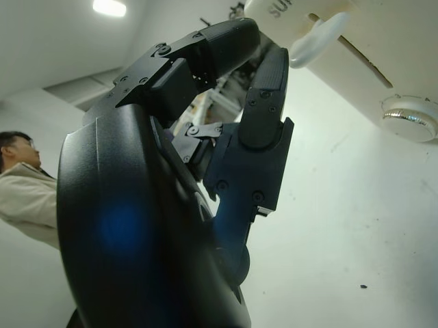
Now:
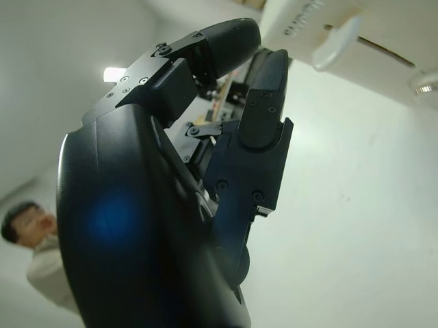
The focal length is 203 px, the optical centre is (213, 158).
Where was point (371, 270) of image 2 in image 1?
[294, 268]
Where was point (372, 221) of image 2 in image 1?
[309, 225]
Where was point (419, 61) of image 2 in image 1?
[397, 83]
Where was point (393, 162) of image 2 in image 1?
[344, 176]
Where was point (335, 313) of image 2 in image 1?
[254, 296]
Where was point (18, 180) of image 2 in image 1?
out of view
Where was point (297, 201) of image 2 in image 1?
hidden
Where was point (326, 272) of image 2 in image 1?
[258, 258]
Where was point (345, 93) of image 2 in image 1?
[327, 94]
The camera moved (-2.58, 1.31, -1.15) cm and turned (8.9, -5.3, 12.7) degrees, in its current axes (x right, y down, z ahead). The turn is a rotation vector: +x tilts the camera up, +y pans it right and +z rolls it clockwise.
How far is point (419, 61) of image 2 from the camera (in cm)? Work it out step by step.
In image 1: (397, 83)
Lens distortion: too large to triangulate
Depth by eye ≈ 14.2 cm
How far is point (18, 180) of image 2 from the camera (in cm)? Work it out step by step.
In image 1: out of view, so can't triangulate
Depth by eye ≈ 280.2 cm
